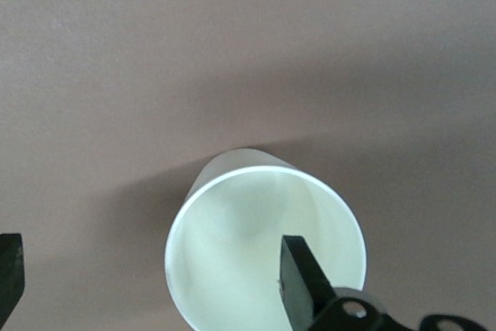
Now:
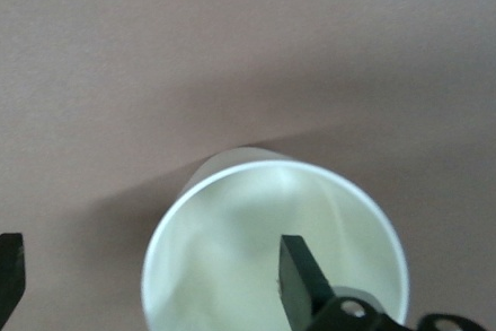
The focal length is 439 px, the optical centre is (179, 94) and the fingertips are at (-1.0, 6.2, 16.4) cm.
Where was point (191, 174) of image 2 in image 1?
[199, 170]
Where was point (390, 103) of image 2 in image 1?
[378, 105]
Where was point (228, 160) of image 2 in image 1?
[232, 162]
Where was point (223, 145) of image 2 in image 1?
[228, 144]
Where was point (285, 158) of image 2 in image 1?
[282, 163]
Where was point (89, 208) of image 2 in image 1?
[112, 192]
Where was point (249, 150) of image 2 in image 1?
[251, 152]
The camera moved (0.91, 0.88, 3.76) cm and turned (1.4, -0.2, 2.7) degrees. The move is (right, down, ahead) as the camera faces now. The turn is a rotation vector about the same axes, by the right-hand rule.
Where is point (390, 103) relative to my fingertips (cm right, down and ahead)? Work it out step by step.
Match in image 1: (378, 105)
Lens distortion: small
Corrected for the turn = (378, 105) rotated by (-1.4, 0.2, -2.7) degrees = (381, 106)
Disparity in x = 381 - 390 = -9 px, too small to triangulate
Estimated depth: about 20.4 cm
Right of the camera = (x - centre x) * depth / focal length = (390 - 179) * 20.4 / 439 = 9.8 cm
Down from the camera = (y - centre y) * depth / focal length = (103 - 94) * 20.4 / 439 = 0.4 cm
From the fingertips = (right, down, depth) - fingertips = (9.8, 0.4, 20.4) - (-1.0, 6.2, 16.4) = (10.8, -5.8, 4.0) cm
Is that point where the fingertips would close? no
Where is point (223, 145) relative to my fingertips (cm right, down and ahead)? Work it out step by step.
Match in image 1: (228, 144)
Lens distortion: small
Corrected for the turn = (228, 144) rotated by (-1.4, 0.2, -2.7) degrees = (232, 153)
Disparity in x = 232 - 223 = 9 px, too small to triangulate
Estimated depth: about 20.9 cm
Right of the camera = (x - centre x) * depth / focal length = (223 - 179) * 20.9 / 439 = 2.1 cm
Down from the camera = (y - centre y) * depth / focal length = (145 - 94) * 20.9 / 439 = 2.4 cm
From the fingertips = (right, down, depth) - fingertips = (2.1, 2.4, 20.9) - (-1.0, 6.2, 16.4) = (3.1, -3.8, 4.5) cm
Is that point where the fingertips would close? no
